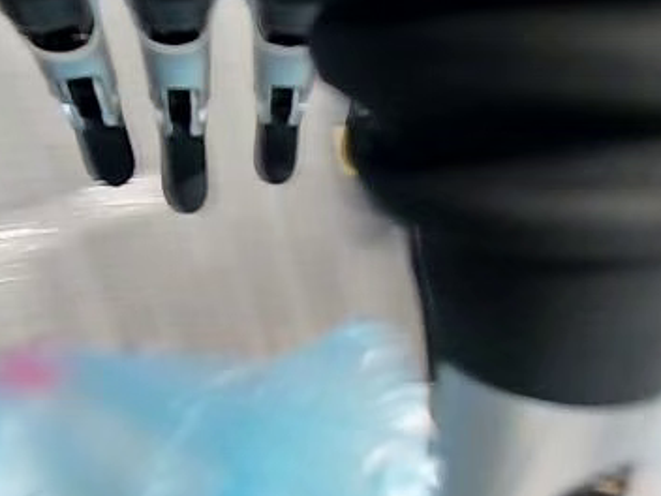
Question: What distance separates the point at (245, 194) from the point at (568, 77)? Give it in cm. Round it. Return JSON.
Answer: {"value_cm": 89}

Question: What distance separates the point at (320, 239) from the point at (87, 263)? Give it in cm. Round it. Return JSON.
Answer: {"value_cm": 51}

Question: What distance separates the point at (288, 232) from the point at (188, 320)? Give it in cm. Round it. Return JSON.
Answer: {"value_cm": 28}

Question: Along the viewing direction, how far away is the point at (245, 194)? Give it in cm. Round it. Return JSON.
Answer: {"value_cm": 93}

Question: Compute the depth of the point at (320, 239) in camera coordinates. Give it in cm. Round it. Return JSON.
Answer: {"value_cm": 109}

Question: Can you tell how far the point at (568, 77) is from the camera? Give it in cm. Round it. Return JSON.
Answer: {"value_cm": 5}

